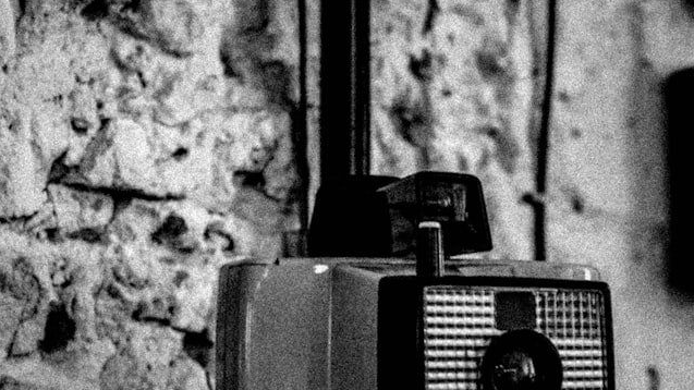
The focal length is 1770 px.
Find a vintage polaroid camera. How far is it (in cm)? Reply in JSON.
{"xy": [425, 345], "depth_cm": 69.9}
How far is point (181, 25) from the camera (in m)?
0.950
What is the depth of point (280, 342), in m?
0.770
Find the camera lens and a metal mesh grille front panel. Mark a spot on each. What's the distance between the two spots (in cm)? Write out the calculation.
Camera lens: pixel (522, 373), depth ≈ 72.7 cm
Metal mesh grille front panel: pixel (475, 331), depth ≈ 71.3 cm
Difference in the image plane ≈ 2.6 cm
Depth difference = 72.7 - 71.3 = 1.4 cm
Total distance = sqrt(difference in the image plane^2 + depth difference^2) = sqrt(2.6^2 + 1.4^2) = 3.0 cm
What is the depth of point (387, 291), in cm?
71.3
